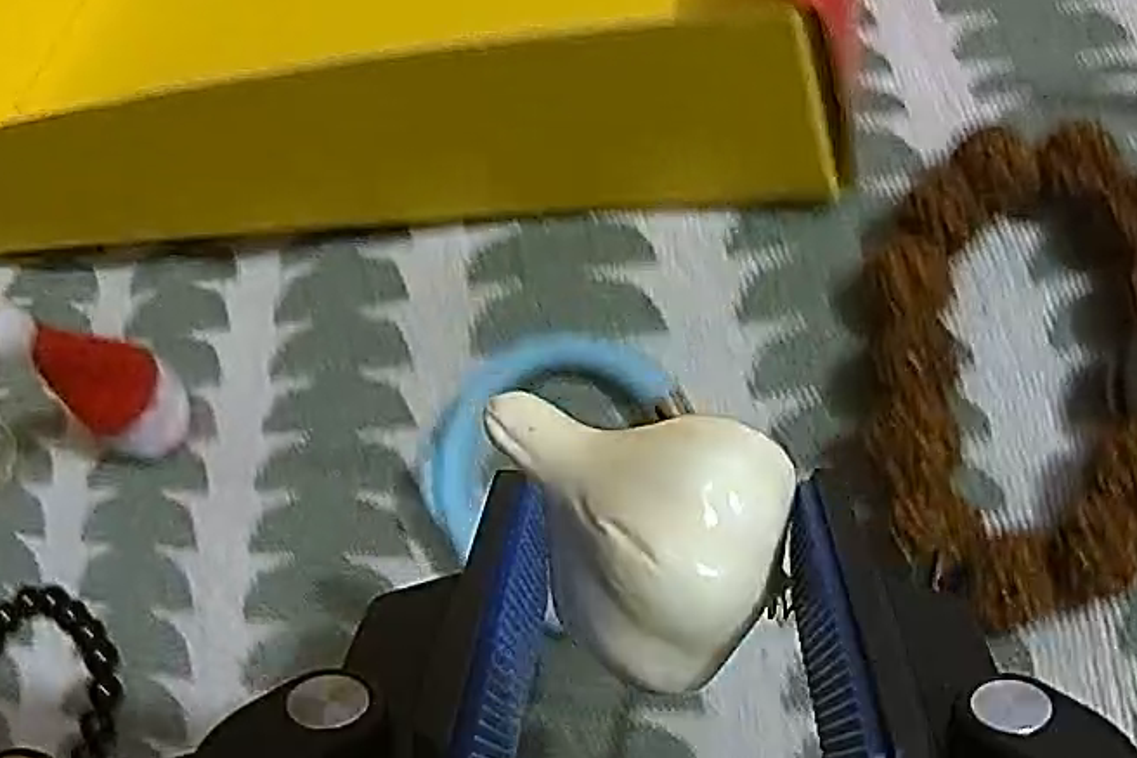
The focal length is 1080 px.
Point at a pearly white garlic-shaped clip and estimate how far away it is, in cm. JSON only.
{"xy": [668, 519], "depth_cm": 11.7}
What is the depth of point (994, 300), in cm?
22.5
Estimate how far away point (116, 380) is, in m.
0.249
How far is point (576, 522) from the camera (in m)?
0.121
